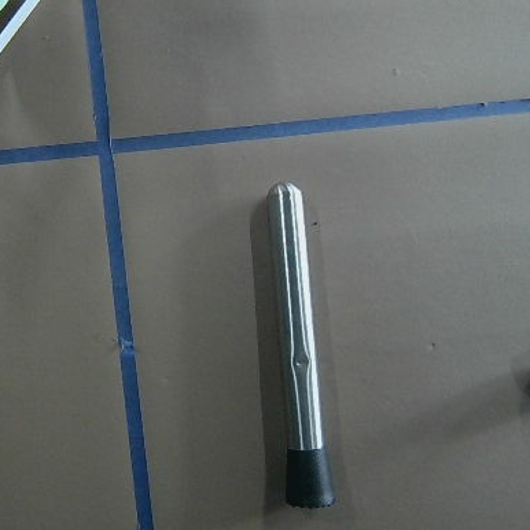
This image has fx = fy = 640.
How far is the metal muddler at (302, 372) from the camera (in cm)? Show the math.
True span ≈ 20.7 cm
Opposite edges: (291, 182), (310, 507)
Span in pixels = √((310 - 291)² + (507 - 182)²) = 326 px
Distance = focal length × true span / span in pixels = 640 × 20.7 / 326 = 40.6 cm
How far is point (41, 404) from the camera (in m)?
0.417
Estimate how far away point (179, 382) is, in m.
0.423
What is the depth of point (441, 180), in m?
0.444
